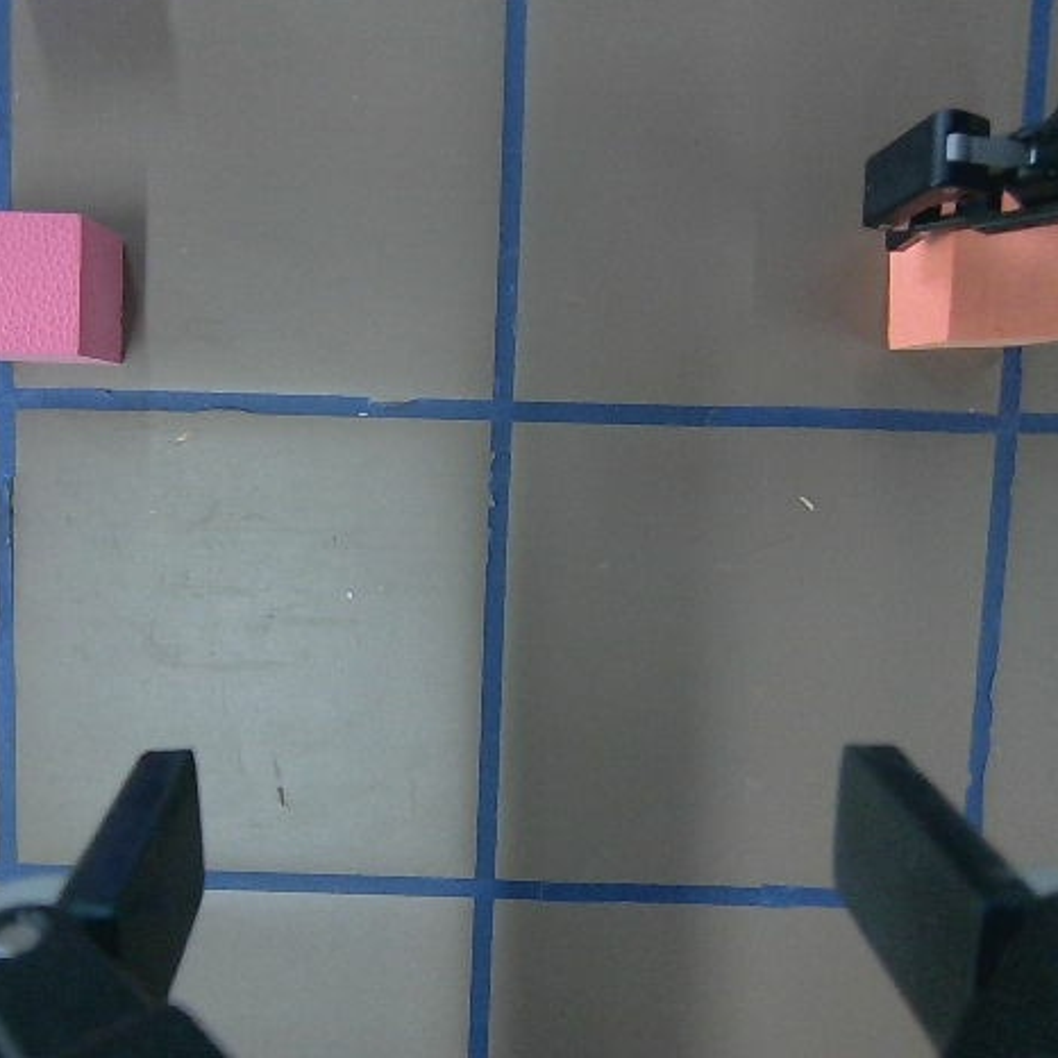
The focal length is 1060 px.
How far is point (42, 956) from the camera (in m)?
0.096
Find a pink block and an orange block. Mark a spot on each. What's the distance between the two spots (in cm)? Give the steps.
Pink block: pixel (30, 284), depth ≈ 44.6 cm
Orange block: pixel (970, 287), depth ≈ 44.0 cm
Offset in the image plane ≈ 39.2 cm
Depth offset = 44.6 − 44.0 = 0.6 cm
Distance = √(offset in the image plane² + depth offset²) = √(39.2² + 0.6²) = 39.2 cm
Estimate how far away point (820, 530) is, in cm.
51.0
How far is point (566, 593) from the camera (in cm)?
51.5
